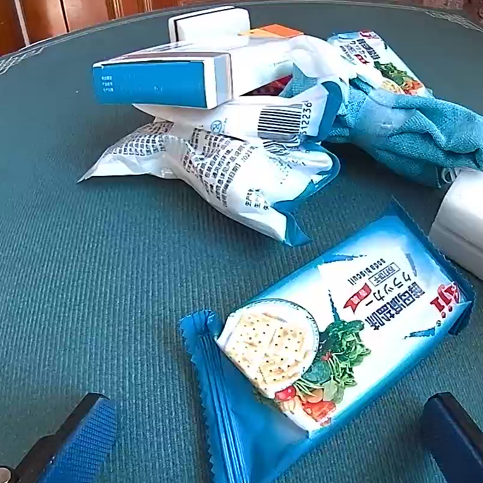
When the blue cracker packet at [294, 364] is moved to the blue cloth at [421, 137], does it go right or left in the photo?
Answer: Right
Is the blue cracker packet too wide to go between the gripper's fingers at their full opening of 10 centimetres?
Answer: No
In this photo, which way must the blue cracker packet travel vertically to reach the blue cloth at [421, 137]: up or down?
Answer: Up
